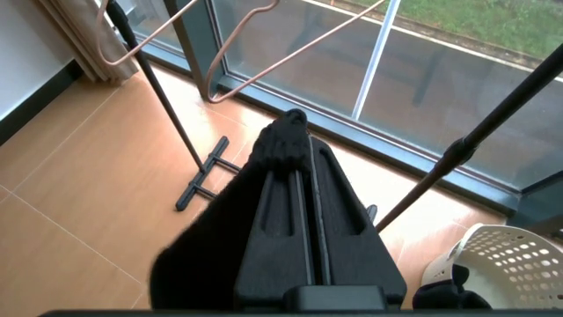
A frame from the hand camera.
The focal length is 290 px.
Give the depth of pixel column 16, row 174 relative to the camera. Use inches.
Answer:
52 in.
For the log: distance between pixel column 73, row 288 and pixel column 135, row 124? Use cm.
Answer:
77 cm.
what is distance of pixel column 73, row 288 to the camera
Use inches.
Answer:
43 in.
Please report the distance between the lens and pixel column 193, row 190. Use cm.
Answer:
126 cm.
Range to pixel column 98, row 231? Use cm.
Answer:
120 cm.
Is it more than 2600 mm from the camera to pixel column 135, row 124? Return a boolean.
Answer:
False
